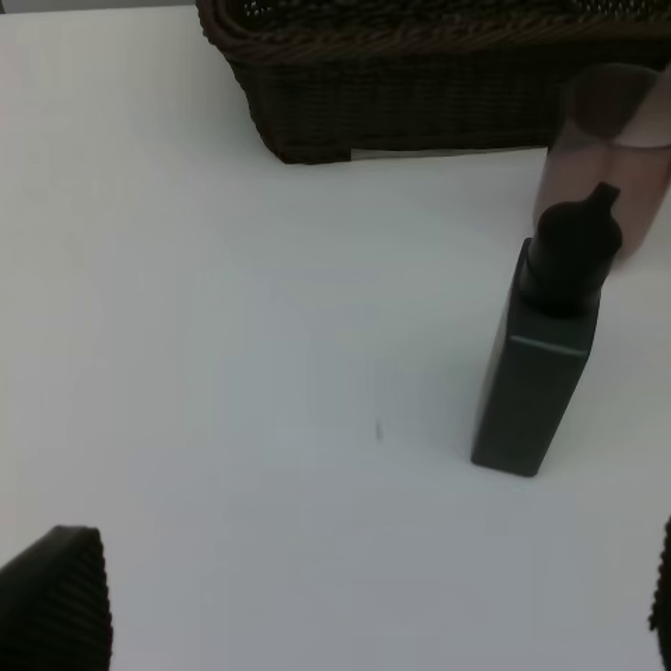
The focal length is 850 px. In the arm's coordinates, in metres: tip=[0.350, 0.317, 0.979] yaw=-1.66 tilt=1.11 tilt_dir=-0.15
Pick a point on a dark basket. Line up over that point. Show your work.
Dark basket: at (338, 76)
Going straight down, the gripper lands: below the image
Gap right in the image ≈ 0.003 m
Gap up in the image ≈ 0.356 m
Image right, in the arm's axes = (cos(yaw), sin(yaw)) = (cos(-1.66), sin(-1.66)) = (-0.089, -0.996)
Image up, in the arm's axes = (-sin(yaw), cos(yaw)) = (0.996, -0.089)
Move = gap right × image right + gap up × image up = 0.003 × (-0.089, -0.996) + 0.356 × (0.996, -0.089) = (0.354, -0.035) m
New position = tip + move = (0.350, 0.317) + (0.354, -0.035) = (0.704, 0.282) m
Length of the move = √(0.354² + (-0.035)²) = 0.356 m
Already lined up (within 0.02 m)? 0.356 ≥ 0.02, so no
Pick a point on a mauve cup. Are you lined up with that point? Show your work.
Mauve cup: at (629, 125)
Going straight down, the gripper lands: below the image
Gap right in the image ≈ 0.162 m
Gap up in the image ≈ 0.331 m
Image right, in the arm's axes = (cos(yaw), sin(yaw)) = (cos(-1.66), sin(-1.66)) = (-0.089, -0.996)
Image up, in the arm's axes = (-sin(yaw), cos(yaw)) = (0.996, -0.089)
Move = gap right × image right + gap up × image up = 0.162 × (-0.089, -0.996) + 0.331 × (0.996, -0.089) = (0.315, -0.191) m
New position = tip + move = (0.350, 0.317) + (0.315, -0.191) = (0.665, 0.126) m
Length of the move = √(0.315² + (-0.191)²) = 0.368 m
Lined up (within 0.02 m)? 0.368 ≥ 0.02, so no
